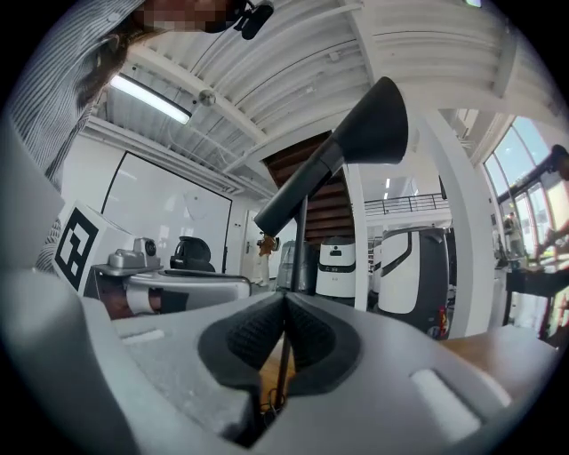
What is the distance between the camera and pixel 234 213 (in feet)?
10.543

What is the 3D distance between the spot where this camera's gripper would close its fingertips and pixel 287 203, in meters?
0.113

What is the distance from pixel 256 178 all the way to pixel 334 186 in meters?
1.660

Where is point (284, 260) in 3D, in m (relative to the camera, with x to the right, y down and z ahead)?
(-0.036, 0.596, 2.355)

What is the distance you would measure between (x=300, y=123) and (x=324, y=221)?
1952 mm

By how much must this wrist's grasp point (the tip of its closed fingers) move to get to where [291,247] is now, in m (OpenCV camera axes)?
(0.095, 0.293, 2.192)

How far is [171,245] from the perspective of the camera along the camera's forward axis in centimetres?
94.6

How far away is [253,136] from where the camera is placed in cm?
169.1

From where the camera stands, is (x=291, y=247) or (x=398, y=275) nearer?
(x=398, y=275)

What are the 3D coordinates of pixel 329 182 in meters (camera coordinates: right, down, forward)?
(0.759, -0.788, 2.227)

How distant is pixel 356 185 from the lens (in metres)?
1.151

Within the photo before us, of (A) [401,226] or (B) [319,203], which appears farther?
(A) [401,226]

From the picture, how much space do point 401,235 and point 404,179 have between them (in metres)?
6.206

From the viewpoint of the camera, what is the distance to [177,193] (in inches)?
39.46

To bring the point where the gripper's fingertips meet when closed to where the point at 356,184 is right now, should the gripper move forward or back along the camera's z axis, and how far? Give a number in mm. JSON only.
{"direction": "forward", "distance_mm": 1047}

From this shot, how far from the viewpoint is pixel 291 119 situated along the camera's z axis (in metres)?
1.516

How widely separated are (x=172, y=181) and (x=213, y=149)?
5.114 ft

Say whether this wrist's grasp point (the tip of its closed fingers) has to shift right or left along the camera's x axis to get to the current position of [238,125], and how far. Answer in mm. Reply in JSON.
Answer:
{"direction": "left", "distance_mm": 624}

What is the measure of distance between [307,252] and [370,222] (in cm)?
466.5

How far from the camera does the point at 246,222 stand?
3472mm

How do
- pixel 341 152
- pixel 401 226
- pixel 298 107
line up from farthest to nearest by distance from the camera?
1. pixel 401 226
2. pixel 298 107
3. pixel 341 152

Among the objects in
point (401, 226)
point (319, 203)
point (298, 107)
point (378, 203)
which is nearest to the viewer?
point (298, 107)

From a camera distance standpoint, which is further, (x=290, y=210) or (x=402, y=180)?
(x=402, y=180)

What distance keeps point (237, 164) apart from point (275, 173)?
2.260 feet

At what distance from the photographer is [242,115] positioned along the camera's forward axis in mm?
1433

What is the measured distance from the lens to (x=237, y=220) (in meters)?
3.296

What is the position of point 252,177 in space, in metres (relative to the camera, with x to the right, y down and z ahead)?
(-0.724, -1.101, 2.790)
